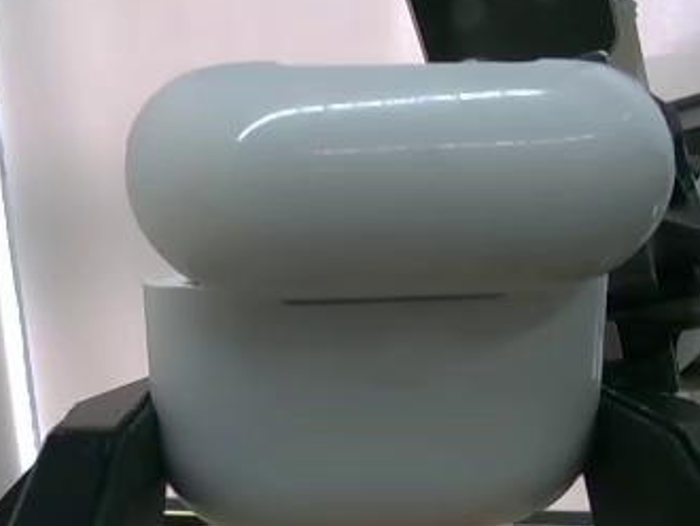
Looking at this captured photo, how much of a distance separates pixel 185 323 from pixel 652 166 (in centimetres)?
4.6

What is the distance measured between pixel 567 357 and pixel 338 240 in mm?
30

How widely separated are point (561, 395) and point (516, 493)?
12 mm

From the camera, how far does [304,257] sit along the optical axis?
0.075 meters

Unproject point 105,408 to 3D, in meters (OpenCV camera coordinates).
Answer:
(-0.027, 0.016, 0.089)

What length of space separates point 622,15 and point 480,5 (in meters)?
0.030

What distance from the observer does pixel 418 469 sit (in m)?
0.089

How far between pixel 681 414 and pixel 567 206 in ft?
0.086

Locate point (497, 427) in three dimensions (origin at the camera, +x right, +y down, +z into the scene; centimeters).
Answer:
(1.6, 1.7, 8.9)

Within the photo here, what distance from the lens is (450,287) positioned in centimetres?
8.1

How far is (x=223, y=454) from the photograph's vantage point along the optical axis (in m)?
0.088

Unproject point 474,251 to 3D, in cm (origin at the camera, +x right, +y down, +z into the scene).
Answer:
(1.1, -0.1, 7.6)

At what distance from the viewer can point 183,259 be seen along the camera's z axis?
0.077 m

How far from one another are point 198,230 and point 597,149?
0.115ft

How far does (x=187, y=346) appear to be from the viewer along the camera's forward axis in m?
0.086

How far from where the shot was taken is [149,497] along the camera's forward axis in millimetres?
87

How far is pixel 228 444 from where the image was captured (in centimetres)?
8.7

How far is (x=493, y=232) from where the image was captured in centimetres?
7.5
